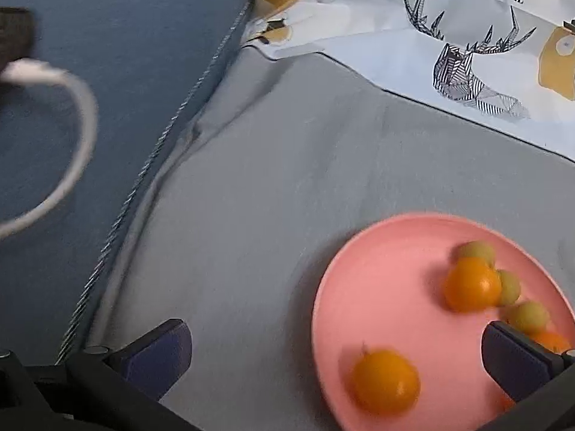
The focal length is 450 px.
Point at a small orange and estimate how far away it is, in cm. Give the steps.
Position in the image: (473, 285)
Opposite edges: (472, 256), (472, 311)
Apparent size = 311 − 256 = 55 px
True size ≈ 3.7 cm
Distance = focal length × true size / apparent size = 450 × 3.7 / 55 = 30.3 cm
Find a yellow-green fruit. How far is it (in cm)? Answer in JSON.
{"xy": [530, 317], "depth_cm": 29.3}
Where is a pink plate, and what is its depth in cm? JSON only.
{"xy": [380, 290], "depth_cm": 29.3}
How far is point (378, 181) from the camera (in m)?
0.369
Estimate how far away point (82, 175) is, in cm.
18.7
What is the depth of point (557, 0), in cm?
49.5
